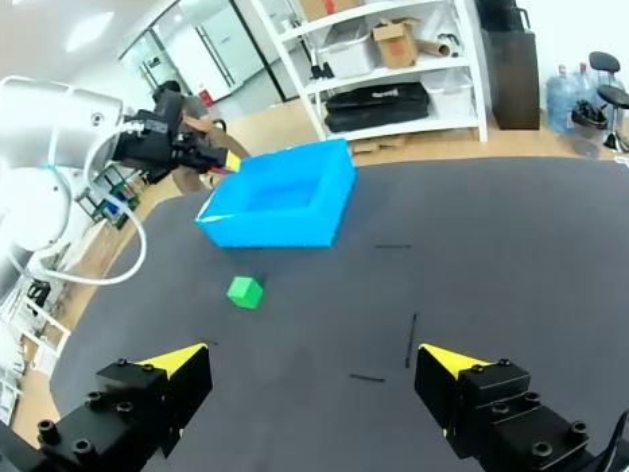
Point 249,407 sits 265 mm from the camera.
Point 344,233 sits 392 mm from the camera.
The range from the camera to point 464,430 is 62 mm.
The z-distance from the camera to point 383,243 is 354 mm.
From the viewpoint of this photo, point 482,343 is 219 mm away.
The distance of point 383,243 from point 424,459 is about 254 mm.
Going straight from point 424,19 to point 344,233 covers 1885 mm.
